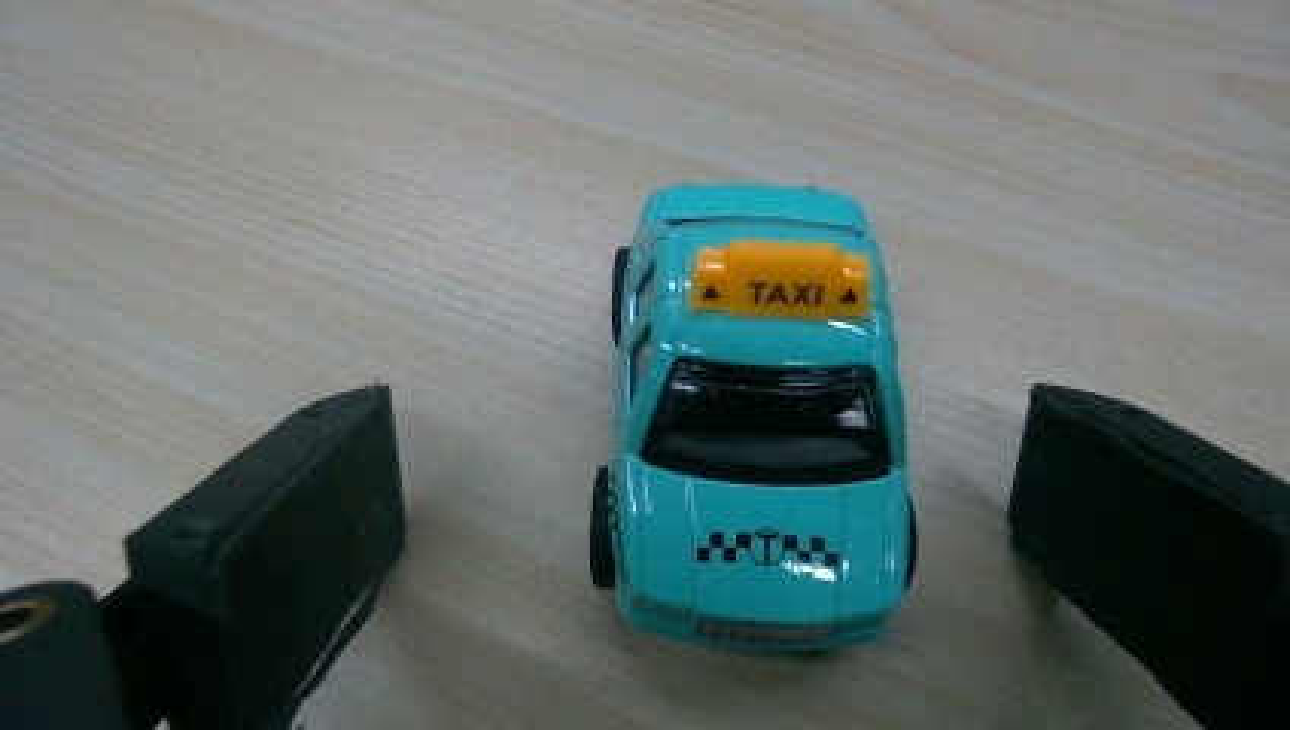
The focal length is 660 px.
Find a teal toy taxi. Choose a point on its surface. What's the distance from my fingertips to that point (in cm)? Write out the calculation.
Where the fingertips would meet: pixel (696, 403), depth ≈ 11.2 cm
Teal toy taxi: pixel (756, 533), depth ≈ 7.4 cm
Ahead = object depth - fingertip depth = 7.4 - 11.2 = -3.8 cm
Right of the fingertips ≈ 0.4 cm
Down from the fingertips ≈ 1.3 cm
Straight-line distance = √(ahead² + right² + down²) = √((-3.8)² + 0.4² + 1.3²) = 4.0 cm
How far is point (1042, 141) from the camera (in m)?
0.135
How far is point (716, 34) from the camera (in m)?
0.151
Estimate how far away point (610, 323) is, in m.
0.115
